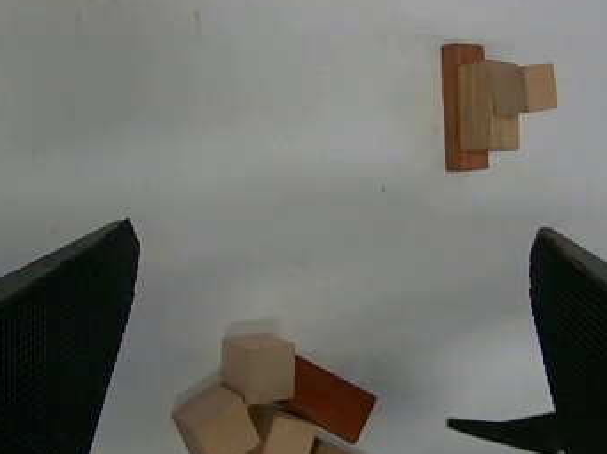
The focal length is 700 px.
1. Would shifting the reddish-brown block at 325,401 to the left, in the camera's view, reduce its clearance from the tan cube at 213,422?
yes
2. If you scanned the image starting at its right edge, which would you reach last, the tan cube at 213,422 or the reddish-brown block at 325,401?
the tan cube
